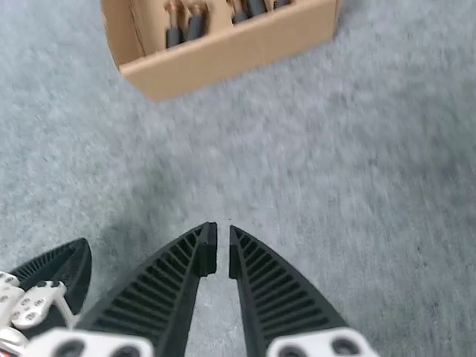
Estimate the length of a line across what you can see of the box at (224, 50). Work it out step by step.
Actual size ≈ 17.7 cm
Edges: (110, 50), (306, 50)
Size in the image = 306 - 110 = 196 px
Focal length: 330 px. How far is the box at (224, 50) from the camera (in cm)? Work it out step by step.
Depth = focal length * actual size / size in the image = 330 * 17.7 / 196 = 29.8 cm
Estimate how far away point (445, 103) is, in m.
0.291
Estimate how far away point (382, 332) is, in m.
0.273
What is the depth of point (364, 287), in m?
0.281
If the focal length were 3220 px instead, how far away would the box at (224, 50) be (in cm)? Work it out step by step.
Depth = focal length * actual size / size in the image = 3220 * 17.7 / 196 = 290.8 cm
